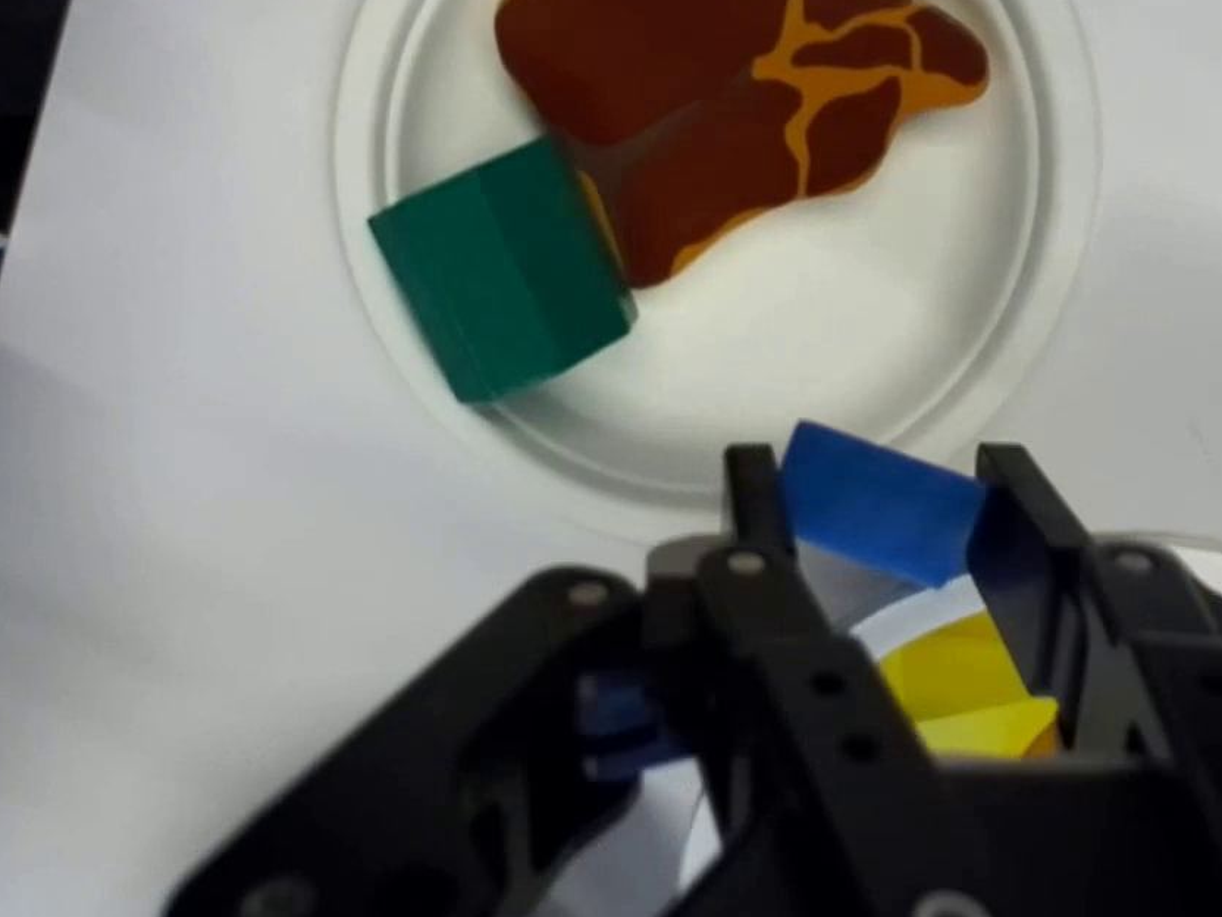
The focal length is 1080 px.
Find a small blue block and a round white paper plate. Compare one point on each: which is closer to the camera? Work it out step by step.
Small blue block: at (886, 509), depth: about 16.5 cm
Round white paper plate: at (861, 318), depth: about 22.6 cm
Comparison: 16.5 < 22.6
Closer: small blue block
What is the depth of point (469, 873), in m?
0.084
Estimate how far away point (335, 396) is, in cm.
24.2
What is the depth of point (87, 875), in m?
0.282
